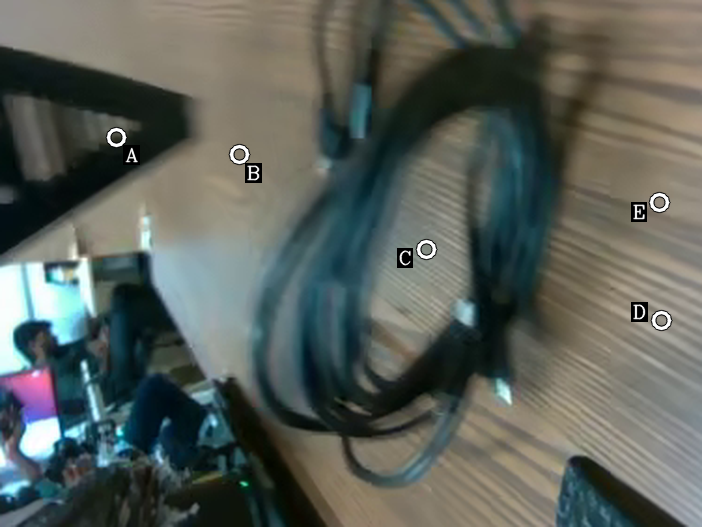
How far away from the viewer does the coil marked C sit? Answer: approx. 28 centimeters
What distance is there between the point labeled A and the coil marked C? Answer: approx. 14 centimeters
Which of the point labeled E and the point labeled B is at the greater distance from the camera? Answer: the point labeled B
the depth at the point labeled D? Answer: approx. 17 centimeters
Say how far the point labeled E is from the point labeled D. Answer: approx. 3 centimeters
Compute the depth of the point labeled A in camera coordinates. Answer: approx. 19 centimeters
